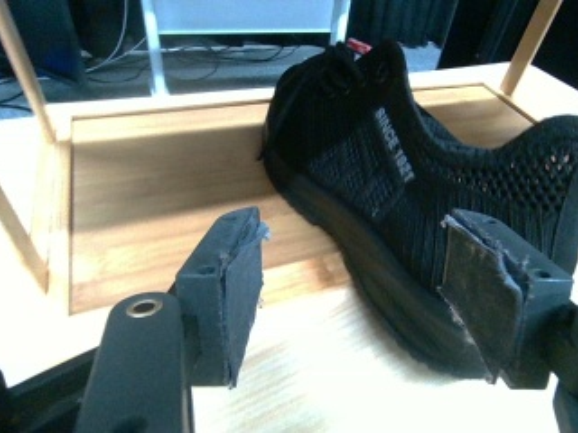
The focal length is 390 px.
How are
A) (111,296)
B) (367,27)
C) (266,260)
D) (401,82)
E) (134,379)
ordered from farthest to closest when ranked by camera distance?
(367,27)
(266,260)
(111,296)
(401,82)
(134,379)

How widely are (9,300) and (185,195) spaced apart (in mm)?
111

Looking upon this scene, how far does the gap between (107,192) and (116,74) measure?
1.66m

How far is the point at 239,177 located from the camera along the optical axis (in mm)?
290

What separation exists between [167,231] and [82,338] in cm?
7.8

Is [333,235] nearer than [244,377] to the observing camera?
No

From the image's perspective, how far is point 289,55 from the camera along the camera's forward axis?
2.02 m

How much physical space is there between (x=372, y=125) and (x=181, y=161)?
6.16 inches

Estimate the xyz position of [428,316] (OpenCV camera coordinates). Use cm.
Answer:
(6.4, 4.6, 17.4)

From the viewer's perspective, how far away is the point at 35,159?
11.25 inches

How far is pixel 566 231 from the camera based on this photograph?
0.471 ft

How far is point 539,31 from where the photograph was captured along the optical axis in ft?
1.25

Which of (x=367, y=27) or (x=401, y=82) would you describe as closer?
(x=401, y=82)

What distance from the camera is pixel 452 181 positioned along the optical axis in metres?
0.17

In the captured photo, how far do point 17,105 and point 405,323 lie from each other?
1.74 metres

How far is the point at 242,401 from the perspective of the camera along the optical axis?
185mm

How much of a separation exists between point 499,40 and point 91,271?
62.05 inches

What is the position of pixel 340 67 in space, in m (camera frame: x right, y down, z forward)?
(0.029, -0.084, 0.218)

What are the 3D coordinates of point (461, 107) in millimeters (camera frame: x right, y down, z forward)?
(184, -117, 405)

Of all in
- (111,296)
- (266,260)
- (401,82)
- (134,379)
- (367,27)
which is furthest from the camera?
(367,27)

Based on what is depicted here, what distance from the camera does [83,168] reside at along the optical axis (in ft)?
0.92

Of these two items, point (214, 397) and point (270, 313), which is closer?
point (214, 397)

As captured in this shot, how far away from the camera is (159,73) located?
1.54 metres
